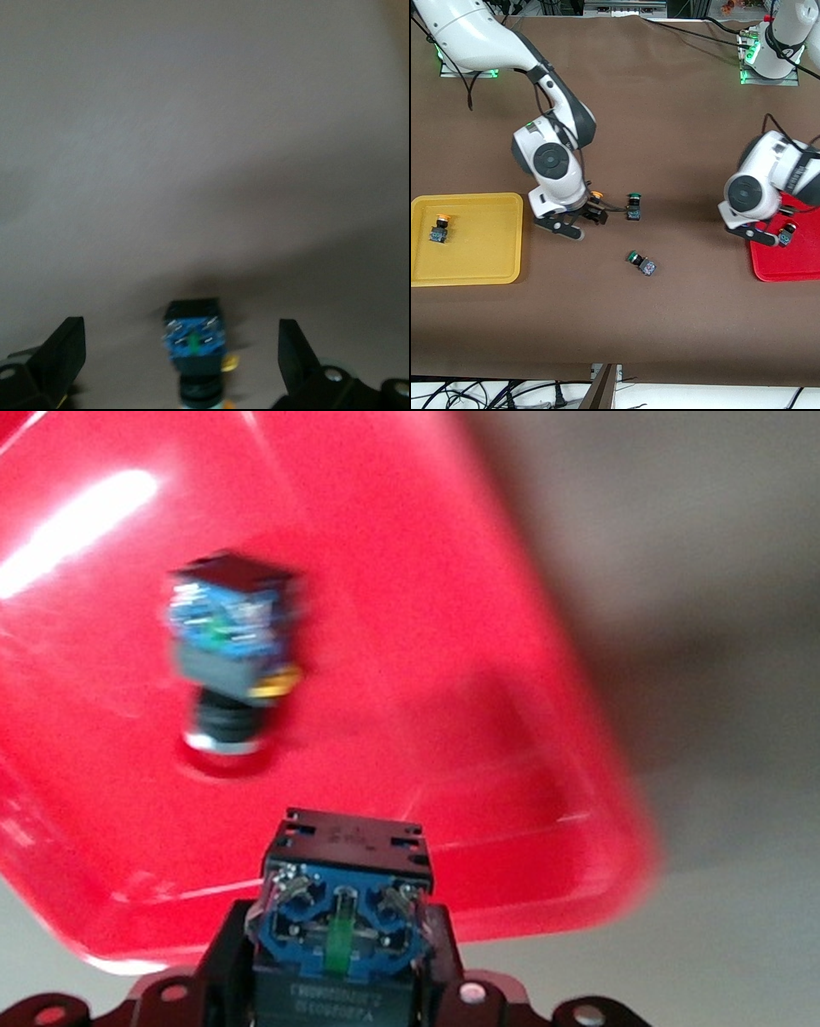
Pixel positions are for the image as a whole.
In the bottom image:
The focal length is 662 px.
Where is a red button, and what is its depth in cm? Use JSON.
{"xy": [230, 638], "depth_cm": 21.2}
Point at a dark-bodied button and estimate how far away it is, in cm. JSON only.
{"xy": [341, 929], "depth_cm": 12.5}
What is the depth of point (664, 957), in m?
0.261
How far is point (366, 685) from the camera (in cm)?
24.3
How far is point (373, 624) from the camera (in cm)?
22.9
